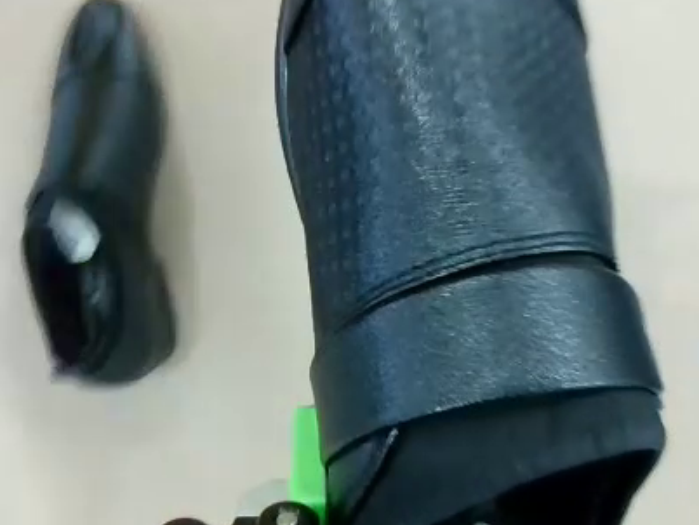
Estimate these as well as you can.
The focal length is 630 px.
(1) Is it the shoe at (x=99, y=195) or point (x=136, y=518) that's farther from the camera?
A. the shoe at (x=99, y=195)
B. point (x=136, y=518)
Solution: B
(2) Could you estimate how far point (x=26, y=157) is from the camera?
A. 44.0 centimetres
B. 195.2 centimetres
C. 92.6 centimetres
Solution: A
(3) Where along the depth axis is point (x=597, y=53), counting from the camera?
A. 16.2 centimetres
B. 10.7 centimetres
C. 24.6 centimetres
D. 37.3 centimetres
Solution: D
